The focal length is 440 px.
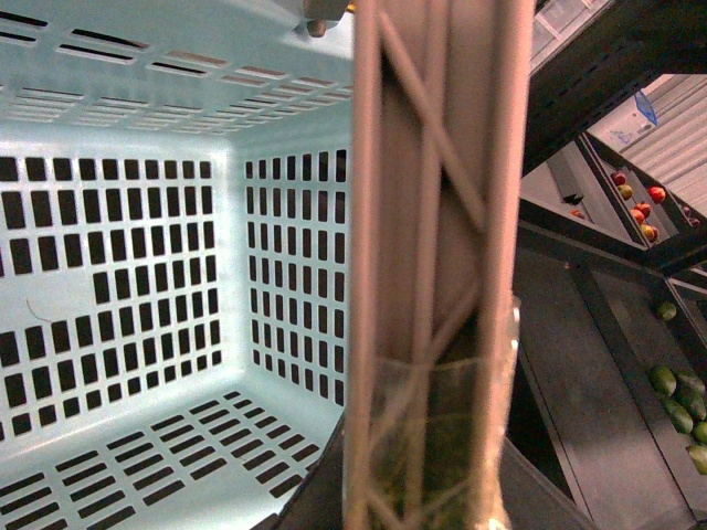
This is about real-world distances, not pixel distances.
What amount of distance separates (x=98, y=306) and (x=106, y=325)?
1.5 centimetres

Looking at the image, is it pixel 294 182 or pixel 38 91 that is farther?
pixel 294 182

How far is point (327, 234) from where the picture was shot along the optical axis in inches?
11.85

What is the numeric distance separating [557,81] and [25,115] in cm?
76.1

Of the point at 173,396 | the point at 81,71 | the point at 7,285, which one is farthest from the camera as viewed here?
the point at 173,396

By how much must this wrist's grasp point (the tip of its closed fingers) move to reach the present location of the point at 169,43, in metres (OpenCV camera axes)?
(-0.076, -0.100, 0.056)

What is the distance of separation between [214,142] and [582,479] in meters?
0.809

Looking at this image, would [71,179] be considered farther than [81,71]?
Yes

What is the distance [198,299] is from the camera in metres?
0.351

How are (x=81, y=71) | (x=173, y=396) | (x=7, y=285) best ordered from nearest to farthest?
(x=81, y=71) < (x=7, y=285) < (x=173, y=396)

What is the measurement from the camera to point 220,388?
36.7 centimetres

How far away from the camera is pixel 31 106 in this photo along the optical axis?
0.213 m

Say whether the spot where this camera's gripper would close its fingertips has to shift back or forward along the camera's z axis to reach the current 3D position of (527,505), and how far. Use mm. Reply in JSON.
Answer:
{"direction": "back", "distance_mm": 43}

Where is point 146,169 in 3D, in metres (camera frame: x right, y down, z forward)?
(-0.143, -0.070, 0.303)

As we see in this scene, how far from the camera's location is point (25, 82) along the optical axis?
18.1 centimetres

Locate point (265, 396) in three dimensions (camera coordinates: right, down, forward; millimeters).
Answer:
(-71, 103, 357)

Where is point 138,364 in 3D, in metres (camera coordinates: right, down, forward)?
(-0.157, 0.069, 0.321)

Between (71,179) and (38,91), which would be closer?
(38,91)

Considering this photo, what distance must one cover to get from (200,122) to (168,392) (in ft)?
0.666

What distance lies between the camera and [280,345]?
354 millimetres

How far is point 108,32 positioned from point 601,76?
81.1 cm

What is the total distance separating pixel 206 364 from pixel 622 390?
980 millimetres

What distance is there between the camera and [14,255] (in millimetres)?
257

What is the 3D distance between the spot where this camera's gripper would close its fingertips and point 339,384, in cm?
22.7

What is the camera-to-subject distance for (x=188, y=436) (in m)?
0.308

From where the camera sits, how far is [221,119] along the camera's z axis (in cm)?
27.8

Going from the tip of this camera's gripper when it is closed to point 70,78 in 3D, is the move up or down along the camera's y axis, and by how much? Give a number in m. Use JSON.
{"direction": "up", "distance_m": 0.099}
